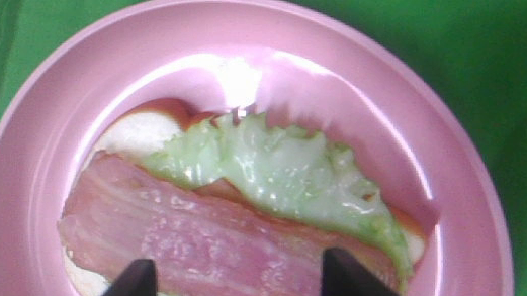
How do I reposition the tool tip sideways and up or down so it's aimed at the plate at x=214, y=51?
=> 0.4 cm left and 4.1 cm up.
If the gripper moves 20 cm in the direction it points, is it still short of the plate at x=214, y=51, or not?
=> No.
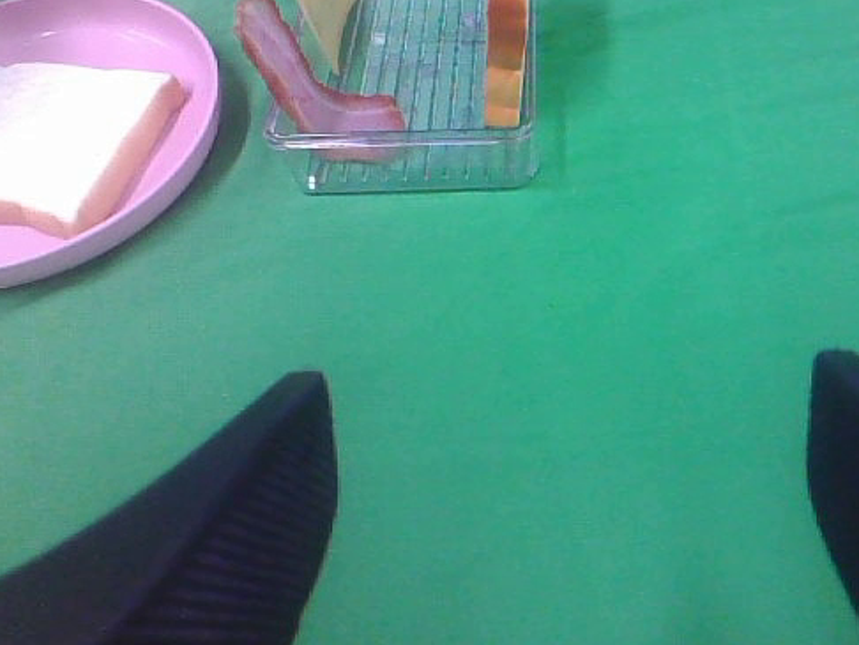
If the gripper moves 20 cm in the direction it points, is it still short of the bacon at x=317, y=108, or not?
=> Yes.
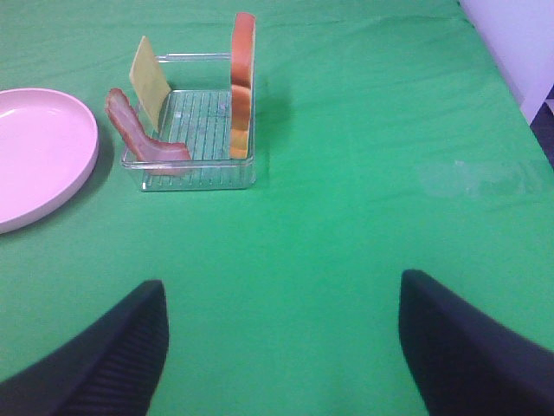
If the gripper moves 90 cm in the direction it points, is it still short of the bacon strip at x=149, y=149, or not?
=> No.
